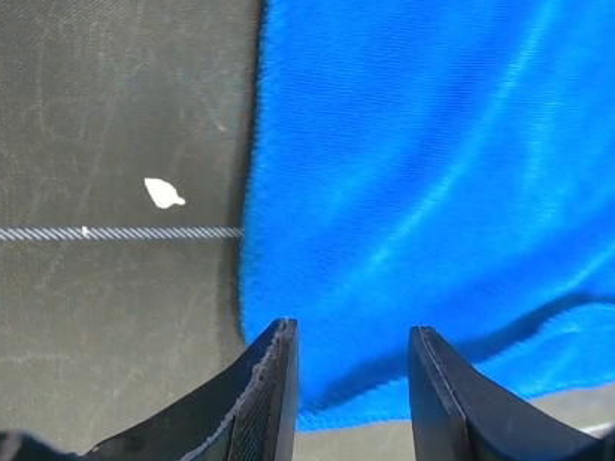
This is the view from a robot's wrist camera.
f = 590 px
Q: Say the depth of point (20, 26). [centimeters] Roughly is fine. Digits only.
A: 15
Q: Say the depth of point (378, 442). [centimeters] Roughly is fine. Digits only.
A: 23
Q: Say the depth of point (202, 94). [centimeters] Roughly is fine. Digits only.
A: 17
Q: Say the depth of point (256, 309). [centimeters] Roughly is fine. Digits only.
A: 19
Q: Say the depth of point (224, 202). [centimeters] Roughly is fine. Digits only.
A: 18
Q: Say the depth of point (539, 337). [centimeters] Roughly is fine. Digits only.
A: 24
